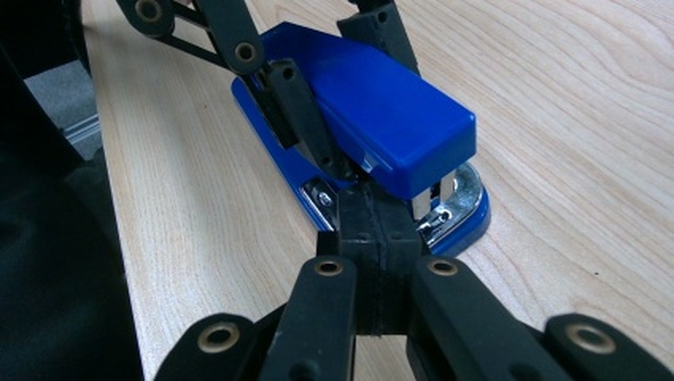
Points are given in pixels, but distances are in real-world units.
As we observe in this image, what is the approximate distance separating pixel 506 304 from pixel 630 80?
11.5 cm

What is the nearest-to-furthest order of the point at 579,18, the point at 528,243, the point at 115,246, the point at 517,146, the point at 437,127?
the point at 437,127 < the point at 528,243 < the point at 517,146 < the point at 579,18 < the point at 115,246

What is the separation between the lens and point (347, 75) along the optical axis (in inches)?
3.81

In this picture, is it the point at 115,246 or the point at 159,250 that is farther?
the point at 115,246

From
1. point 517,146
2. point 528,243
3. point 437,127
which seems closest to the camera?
point 437,127

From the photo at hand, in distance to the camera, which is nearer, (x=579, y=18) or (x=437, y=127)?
(x=437, y=127)

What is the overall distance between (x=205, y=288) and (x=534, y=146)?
14.0 cm

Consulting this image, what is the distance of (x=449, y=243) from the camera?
4.45 inches

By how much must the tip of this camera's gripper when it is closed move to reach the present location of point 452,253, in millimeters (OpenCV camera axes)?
(30, 13, 4)

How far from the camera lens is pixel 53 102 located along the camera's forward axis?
135.1 cm

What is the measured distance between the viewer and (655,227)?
113 millimetres

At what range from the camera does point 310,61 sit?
0.106m

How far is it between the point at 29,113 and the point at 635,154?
1.616 ft

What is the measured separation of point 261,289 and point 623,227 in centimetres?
12.6

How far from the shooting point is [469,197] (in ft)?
0.371

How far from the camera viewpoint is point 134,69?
0.710 ft

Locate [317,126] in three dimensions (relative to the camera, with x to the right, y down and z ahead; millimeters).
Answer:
(-5, -18, 97)

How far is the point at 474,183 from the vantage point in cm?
11.5

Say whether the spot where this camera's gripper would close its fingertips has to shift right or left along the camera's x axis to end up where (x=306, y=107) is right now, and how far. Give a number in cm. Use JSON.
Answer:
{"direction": "left", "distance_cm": 1.7}

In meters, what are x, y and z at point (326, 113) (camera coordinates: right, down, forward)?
(-0.002, -0.021, 0.094)

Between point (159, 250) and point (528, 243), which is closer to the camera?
point (528, 243)

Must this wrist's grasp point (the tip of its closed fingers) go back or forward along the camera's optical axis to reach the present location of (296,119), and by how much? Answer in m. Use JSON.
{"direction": "back", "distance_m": 0.018}

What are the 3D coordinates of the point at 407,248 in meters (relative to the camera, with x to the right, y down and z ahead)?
(0.015, 0.012, 0.070)

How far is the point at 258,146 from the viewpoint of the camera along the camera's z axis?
0.534 feet

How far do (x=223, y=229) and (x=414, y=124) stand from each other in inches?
3.72

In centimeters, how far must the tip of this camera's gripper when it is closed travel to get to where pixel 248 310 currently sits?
5.3

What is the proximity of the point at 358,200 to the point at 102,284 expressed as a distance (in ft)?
0.547
